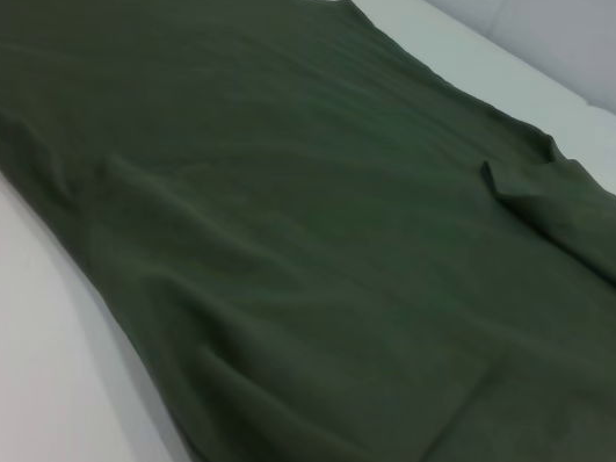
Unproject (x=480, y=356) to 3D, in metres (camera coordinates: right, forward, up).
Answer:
(0.083, 0.339, -0.060)

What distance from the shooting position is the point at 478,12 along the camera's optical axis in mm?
1067

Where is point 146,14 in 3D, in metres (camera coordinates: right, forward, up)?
(-0.132, 0.584, 0.177)

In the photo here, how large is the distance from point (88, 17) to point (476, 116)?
0.356 metres

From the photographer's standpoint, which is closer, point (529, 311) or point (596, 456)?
point (596, 456)

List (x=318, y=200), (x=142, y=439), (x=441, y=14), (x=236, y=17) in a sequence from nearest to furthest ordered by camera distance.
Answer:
(x=142, y=439) < (x=318, y=200) < (x=236, y=17) < (x=441, y=14)

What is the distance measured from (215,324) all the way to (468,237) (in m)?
0.215

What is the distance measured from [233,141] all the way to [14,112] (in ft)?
0.420

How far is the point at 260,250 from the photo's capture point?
0.344 m

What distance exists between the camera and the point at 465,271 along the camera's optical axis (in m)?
0.406

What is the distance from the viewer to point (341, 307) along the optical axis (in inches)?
12.99

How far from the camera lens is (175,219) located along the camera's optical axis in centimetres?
33.5

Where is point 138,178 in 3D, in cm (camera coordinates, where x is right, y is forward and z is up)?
(-8.5, 35.3, 2.6)

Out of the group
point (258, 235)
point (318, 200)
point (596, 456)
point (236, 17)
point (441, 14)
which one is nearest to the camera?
point (596, 456)

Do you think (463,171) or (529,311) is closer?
(529,311)

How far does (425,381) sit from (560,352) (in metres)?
0.102

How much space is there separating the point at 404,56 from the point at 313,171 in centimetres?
37.1

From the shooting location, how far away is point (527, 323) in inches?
15.05

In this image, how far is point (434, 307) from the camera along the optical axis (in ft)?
1.184

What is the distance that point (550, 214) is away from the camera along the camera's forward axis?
497 mm

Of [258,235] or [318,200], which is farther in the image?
[318,200]

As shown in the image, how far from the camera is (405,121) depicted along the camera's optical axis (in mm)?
593

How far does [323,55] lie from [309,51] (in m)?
0.017
